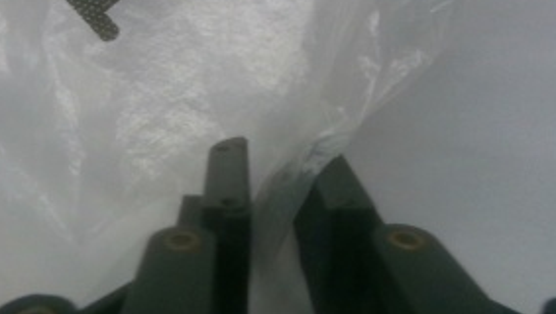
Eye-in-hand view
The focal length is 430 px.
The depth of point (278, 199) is 0.09 m.
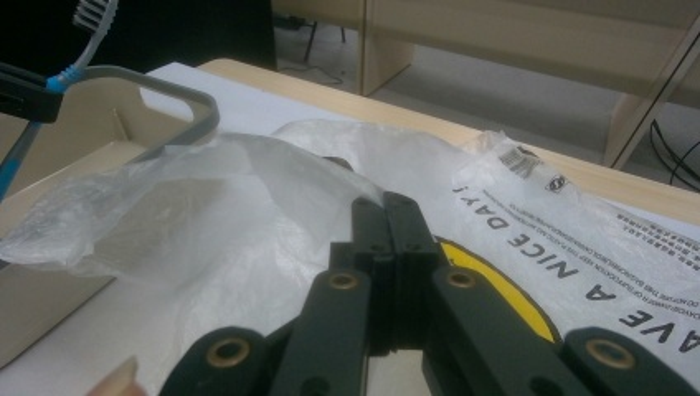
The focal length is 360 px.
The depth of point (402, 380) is 0.23 m.
